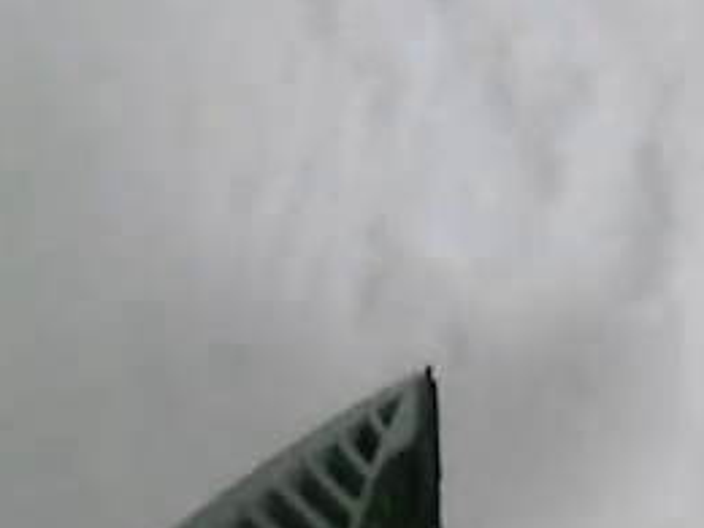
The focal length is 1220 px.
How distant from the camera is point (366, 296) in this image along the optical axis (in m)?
0.197

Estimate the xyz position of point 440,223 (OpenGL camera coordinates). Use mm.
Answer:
(14, 6, -197)

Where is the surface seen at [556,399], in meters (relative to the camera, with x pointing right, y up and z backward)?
(0.031, -0.020, -0.184)

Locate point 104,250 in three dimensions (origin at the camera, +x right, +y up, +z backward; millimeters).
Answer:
(-41, 3, -214)

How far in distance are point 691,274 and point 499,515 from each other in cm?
4.6

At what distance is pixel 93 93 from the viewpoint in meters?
0.223

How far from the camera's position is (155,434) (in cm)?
20.2

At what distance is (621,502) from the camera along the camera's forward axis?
0.581 feet

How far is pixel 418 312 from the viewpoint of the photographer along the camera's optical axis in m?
0.194

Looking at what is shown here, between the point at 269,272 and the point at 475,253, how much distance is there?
1.35 inches

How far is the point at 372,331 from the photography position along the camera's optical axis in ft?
0.641

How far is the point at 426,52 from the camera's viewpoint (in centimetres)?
20.6

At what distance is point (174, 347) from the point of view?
0.205 meters

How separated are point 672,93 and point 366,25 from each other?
5.5 centimetres

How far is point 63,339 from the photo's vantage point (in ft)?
0.695
